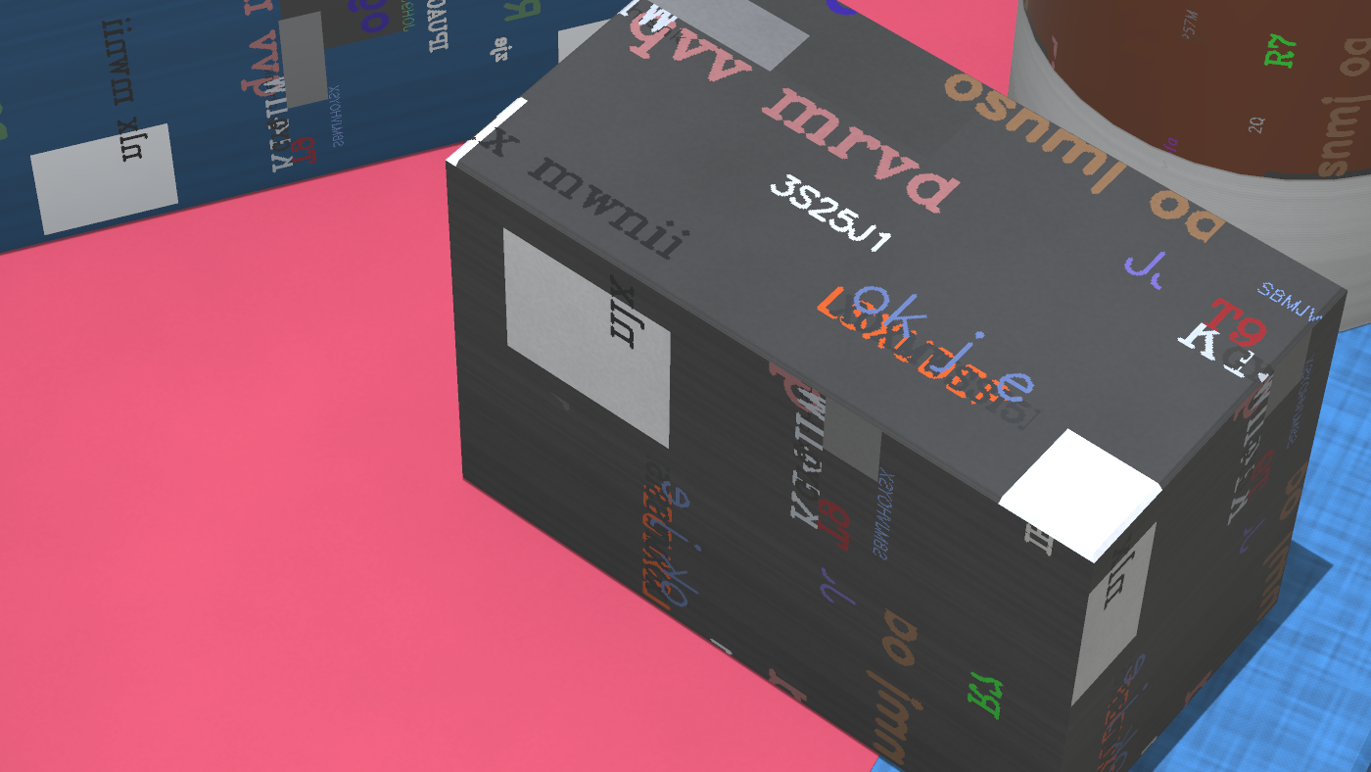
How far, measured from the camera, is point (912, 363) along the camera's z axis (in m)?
0.533

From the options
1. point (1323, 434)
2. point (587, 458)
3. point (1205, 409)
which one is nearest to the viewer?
point (1205, 409)

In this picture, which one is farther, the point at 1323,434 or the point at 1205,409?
the point at 1323,434

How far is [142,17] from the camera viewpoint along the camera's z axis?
0.618 metres

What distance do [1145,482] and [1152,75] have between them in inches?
4.15

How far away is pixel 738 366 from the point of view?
1.772ft

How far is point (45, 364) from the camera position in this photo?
0.633 meters

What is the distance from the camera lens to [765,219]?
1.805 ft

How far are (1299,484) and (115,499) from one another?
19.3 centimetres

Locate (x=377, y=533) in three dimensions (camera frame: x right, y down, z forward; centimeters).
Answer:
(-5.1, 2.4, 61.1)

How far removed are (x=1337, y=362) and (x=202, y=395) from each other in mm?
194

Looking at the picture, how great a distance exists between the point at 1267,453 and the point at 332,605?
0.154m

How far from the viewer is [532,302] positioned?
1.862 ft

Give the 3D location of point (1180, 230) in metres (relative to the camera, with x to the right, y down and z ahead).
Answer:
(0.073, -0.023, 0.550)

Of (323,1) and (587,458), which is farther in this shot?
(323,1)

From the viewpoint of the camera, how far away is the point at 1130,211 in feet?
1.812

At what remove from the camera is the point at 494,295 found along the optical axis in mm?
574

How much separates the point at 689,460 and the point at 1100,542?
7.8 centimetres

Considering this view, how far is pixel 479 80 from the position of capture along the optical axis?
0.656m

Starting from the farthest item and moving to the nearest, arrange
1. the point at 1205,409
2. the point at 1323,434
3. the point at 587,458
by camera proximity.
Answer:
the point at 1323,434 → the point at 587,458 → the point at 1205,409

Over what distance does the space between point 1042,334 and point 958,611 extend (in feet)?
0.139

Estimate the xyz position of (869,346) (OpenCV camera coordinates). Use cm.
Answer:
(2.6, -0.6, 53.5)
